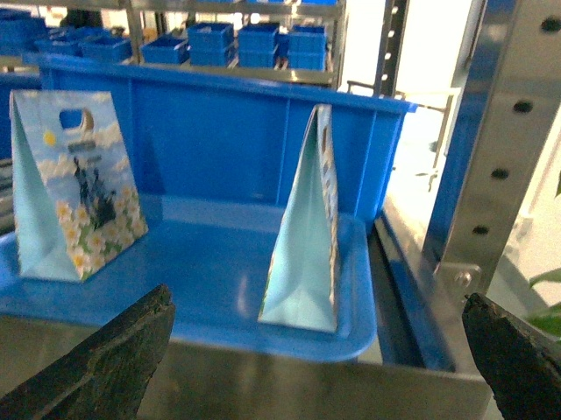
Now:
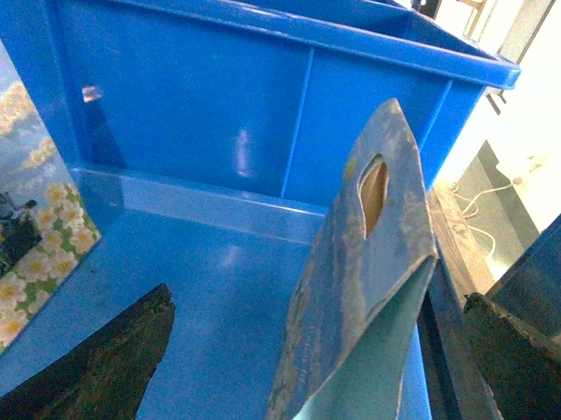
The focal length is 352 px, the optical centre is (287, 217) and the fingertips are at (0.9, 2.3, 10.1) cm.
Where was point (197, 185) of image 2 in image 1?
[218, 200]
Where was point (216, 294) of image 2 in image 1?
[229, 258]
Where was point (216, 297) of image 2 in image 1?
[229, 259]
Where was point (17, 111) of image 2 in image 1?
[113, 137]
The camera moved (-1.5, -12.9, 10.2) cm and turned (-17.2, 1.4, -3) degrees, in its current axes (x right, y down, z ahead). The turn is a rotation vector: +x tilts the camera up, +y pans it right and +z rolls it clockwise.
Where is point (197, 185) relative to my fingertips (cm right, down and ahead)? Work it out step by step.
Same point in image 1: (218, 200)
Lens distortion: small
With the camera's turn undone = (218, 200) rotated by (17.2, -1.4, 3) degrees = (208, 85)
Parallax in y = 85 − 185 = -100 px
Pixels from centre = 85 − 217 = -132 px
Depth = (focal length × move down − pixels from centre × move ahead) / parallax = (352 × (-12.9) − (-132) × 10.2) / (-100) = (-4540.8 − (-1346.4)) / (-100) = -3194.4 / (-100) = 31.9 cm
Right of the camera = (x − centre x) × depth / focal length = (197 − 287) × 31.9 / 352 = -8.2 cm
Down from the camera = (y − centre y) × depth / focal length = (185 − 217) × 31.9 / 352 = -2.9 cm
From the fingertips = (right, down, depth) − fingertips = (-8.2, -2.9, 31.9) − (0.9, 2.3, 10.1) = (-9.1, -5.2, 21.8) cm
Between the fingers? no
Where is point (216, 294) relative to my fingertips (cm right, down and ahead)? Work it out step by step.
Same point in image 1: (229, 258)
Lens distortion: small
With the camera's turn undone = (229, 258) rotated by (17.2, -1.4, 3) degrees = (220, 148)
Parallax in y = 148 − 294 = -146 px
Pixels from centre = 148 − 217 = -69 px
Depth = (focal length × move down − pixels from centre × move ahead) / parallax = (352 × (-12.9) − (-69) × 10.2) / (-146) = (-4540.8 − (-703.8)) / (-146) = -3837 / (-146) = 26.3 cm
Right of the camera = (x − centre x) × depth / focal length = (216 − 287) × 26.3 / 352 = -5.3 cm
Down from the camera = (y − centre y) × depth / focal length = (294 − 217) × 26.3 / 352 = 5.8 cm
From the fingertips = (right, down, depth) − fingertips = (-5.3, 5.8, 26.3) − (0.9, 2.3, 10.1) = (-6.2, 3.5, 16.2) cm
Between the fingers? no
